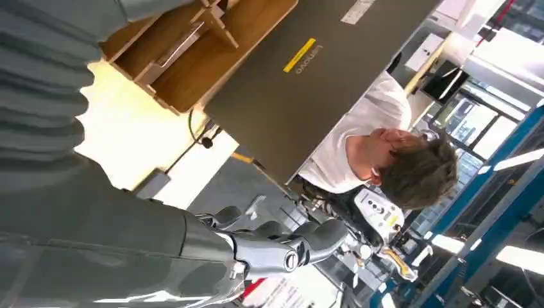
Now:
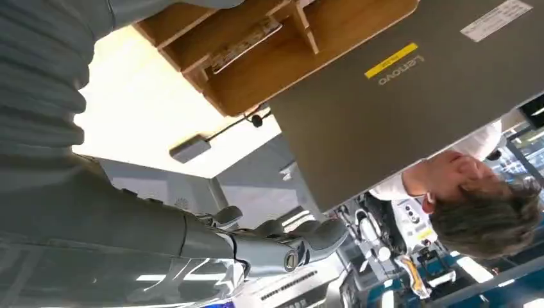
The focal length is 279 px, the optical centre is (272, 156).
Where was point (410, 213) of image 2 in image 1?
[374, 206]
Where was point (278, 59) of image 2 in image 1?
[208, 60]
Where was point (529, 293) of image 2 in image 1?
[497, 245]
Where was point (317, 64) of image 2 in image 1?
[240, 55]
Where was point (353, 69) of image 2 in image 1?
[274, 69]
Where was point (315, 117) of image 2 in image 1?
[255, 114]
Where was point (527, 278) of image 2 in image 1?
[489, 233]
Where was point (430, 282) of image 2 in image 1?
[413, 263]
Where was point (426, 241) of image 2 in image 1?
[396, 226]
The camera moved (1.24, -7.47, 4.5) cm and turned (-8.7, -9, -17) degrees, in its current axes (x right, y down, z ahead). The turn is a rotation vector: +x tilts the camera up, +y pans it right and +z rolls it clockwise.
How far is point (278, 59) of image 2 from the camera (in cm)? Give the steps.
In image 1: (208, 60)
Lens distortion: small
With the camera's turn undone = (208, 60) rotated by (8.7, 9, 17) degrees = (288, 3)
Parallax in y = 3 − 59 = -56 px
Pixels from centre = 3 − 156 = -153 px
Depth = (focal length × move down − pixels from centre × move ahead) / parallax = (279 × (-7.47) − (-153) × 4.5) / (-56) = (-2084.13 − (-688.5)) / (-56) = -1395.63 / (-56) = 24.9 cm
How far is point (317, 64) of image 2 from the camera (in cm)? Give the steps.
In image 1: (240, 55)
Lens distortion: small
With the camera's turn undone = (240, 55) rotated by (8.7, 9, 17) degrees = (323, 5)
Parallax in y = 5 − 64 = -59 px
Pixels from centre = 5 − 156 = -151 px
Depth = (focal length × move down − pixels from centre × move ahead) / parallax = (279 × (-7.47) − (-151) × 4.5) / (-59) = (-2084.13 − (-679.5)) / (-59) = -1404.63 / (-59) = 23.8 cm
